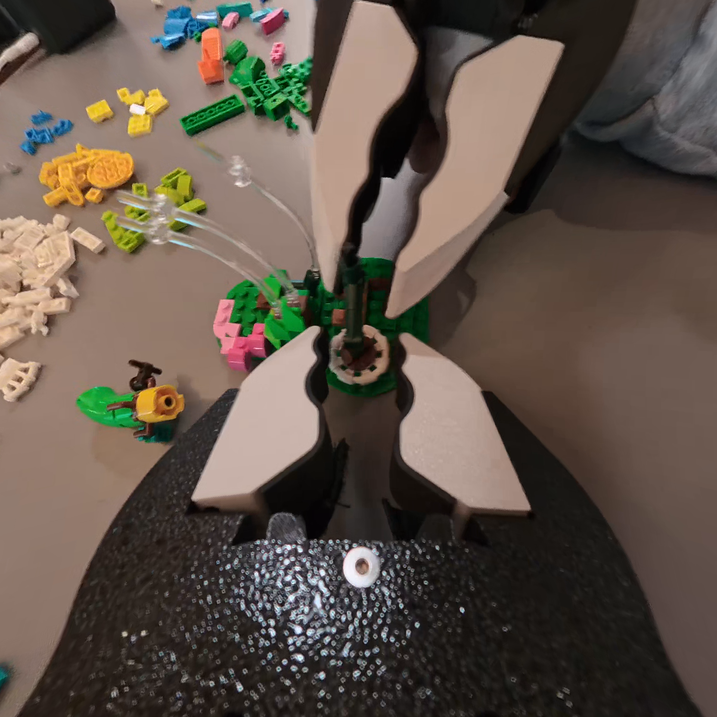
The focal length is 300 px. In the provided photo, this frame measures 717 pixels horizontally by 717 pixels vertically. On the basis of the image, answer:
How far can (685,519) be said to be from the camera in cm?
12.0

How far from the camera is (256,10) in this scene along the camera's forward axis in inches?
10.98

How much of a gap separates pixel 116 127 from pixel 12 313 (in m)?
0.169

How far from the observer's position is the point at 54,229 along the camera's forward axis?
19.8 centimetres

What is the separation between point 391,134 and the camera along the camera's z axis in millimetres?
109

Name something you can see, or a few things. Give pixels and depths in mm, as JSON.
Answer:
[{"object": "grey table", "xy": [543, 349], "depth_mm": 149}, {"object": "green brick garden", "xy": [411, 322], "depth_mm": 151}]

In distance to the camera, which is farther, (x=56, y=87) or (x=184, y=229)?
(x=56, y=87)

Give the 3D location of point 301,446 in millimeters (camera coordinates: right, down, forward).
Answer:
(-14, 22, 74)

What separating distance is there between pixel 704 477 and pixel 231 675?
0.181 meters

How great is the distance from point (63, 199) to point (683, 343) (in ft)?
1.247

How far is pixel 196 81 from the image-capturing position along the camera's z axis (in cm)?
24.9

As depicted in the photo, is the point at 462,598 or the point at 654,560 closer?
the point at 462,598

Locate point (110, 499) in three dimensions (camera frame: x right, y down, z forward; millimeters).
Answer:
(-116, 66, 141)

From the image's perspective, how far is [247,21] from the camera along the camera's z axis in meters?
0.273

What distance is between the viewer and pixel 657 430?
13.2 cm

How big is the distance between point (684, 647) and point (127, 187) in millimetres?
372

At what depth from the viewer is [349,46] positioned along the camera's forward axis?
0.100m

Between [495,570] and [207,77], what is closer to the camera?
[495,570]
